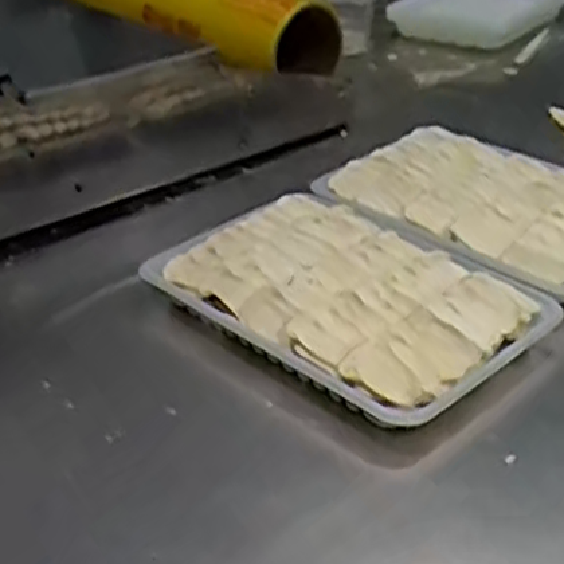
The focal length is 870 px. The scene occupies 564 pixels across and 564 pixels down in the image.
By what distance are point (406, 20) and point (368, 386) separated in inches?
28.99

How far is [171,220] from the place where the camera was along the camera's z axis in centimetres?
71.4

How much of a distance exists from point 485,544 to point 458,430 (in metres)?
0.08

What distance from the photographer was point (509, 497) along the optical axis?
0.43 m

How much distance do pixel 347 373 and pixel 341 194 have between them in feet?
0.72

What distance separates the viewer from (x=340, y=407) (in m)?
0.49

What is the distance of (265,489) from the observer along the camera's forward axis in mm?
435

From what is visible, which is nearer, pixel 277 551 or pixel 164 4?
pixel 277 551

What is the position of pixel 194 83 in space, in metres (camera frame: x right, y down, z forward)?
(-0.084, -0.188, 0.839)

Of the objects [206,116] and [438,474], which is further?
[206,116]

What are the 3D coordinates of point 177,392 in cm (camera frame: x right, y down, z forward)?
(-6.1, 6.5, 50.6)

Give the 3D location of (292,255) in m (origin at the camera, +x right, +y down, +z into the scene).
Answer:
(0.007, -0.017, 0.572)

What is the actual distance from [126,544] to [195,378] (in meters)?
0.13

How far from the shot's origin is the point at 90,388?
0.52 m

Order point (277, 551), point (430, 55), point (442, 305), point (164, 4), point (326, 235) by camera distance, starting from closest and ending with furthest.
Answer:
point (277, 551), point (442, 305), point (326, 235), point (164, 4), point (430, 55)

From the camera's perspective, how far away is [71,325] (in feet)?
1.87

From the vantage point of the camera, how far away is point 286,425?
0.48 meters

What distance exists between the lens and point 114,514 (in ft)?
1.40

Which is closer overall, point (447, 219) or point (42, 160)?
point (447, 219)

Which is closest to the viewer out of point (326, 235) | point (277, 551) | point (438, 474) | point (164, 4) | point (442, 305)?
point (277, 551)

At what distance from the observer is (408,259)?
22.67 inches

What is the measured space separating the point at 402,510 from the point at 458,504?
0.03 metres

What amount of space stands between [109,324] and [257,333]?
0.352ft
